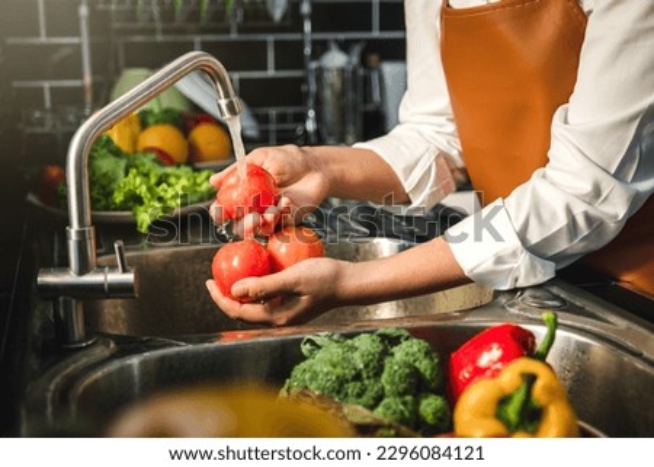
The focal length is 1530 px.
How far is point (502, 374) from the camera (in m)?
1.245
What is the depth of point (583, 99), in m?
1.571
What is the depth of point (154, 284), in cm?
189.4
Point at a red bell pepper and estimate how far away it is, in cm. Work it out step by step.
Position in the image: (496, 352)
Endpoints: (448, 378), (555, 323)
Apparent span = sqrt((555 - 448)^2 + (378 - 323)^2) = 120 px
Physical span: about 10.2 cm
Depth = focal length * physical span / apparent span = 1530 * 10.2 / 120 = 130.0 cm
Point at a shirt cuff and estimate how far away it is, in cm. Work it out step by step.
Position in the image: (496, 250)
Endpoints: (457, 224), (541, 282)
Apparent span = sqrt((541 - 457)^2 + (282 - 224)^2) = 102 px
Physical span: about 10.8 cm
Depth = focal length * physical span / apparent span = 1530 * 10.8 / 102 = 162.0 cm
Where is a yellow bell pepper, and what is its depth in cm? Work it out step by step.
Position in the image: (516, 405)
Endpoints: (454, 409), (568, 400)
Apparent span = sqrt((568 - 454)^2 + (409 - 400)^2) = 114 px
Physical span: about 9.2 cm
Depth = focal length * physical span / apparent span = 1530 * 9.2 / 114 = 123.5 cm
